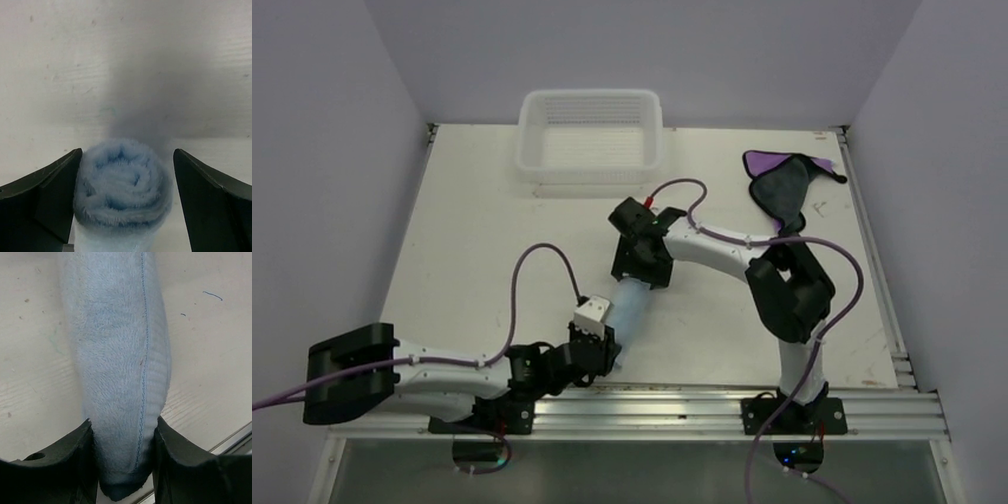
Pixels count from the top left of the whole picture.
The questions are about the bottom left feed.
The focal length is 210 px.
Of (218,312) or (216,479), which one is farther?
(218,312)

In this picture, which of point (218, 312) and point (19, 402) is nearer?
point (19, 402)

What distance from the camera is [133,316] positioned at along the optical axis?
0.108 metres

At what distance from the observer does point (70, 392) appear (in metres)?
0.167

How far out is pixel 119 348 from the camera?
0.336 ft

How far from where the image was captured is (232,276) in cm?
22.1

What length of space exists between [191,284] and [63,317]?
0.435 ft

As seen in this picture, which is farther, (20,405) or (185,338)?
(185,338)

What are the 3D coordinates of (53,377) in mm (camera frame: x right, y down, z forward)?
(-57, -1, 166)

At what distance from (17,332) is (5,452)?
0.092 metres

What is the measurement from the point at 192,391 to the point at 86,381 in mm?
118

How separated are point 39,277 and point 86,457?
158mm

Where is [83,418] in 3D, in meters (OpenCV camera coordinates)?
(-0.034, 0.032, 0.165)

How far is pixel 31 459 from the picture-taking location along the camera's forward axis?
71mm

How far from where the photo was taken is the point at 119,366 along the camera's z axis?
0.100 meters

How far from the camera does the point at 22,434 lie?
0.155m

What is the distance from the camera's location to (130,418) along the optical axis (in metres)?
0.096
